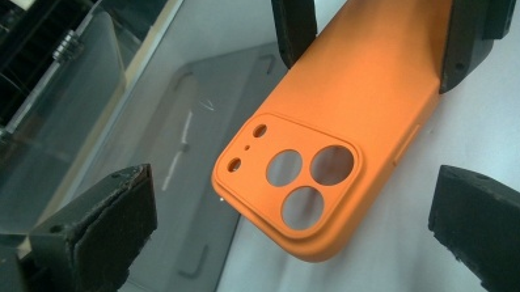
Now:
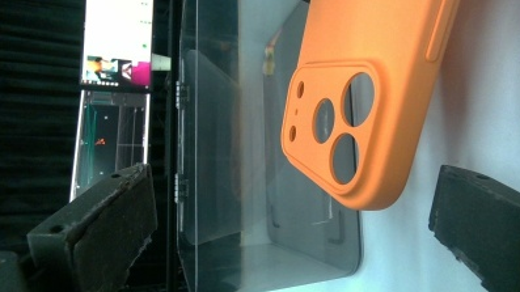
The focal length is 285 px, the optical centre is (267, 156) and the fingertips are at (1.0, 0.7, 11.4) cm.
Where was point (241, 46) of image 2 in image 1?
[154, 39]
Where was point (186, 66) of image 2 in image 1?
[93, 24]
